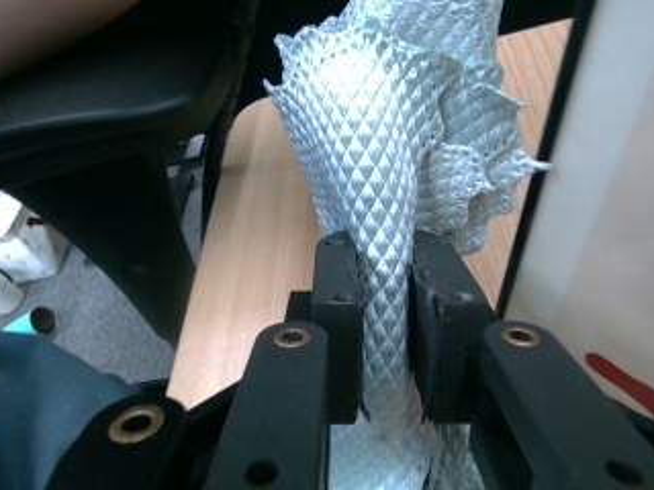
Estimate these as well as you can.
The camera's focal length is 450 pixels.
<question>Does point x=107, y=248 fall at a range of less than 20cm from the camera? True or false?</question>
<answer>false</answer>
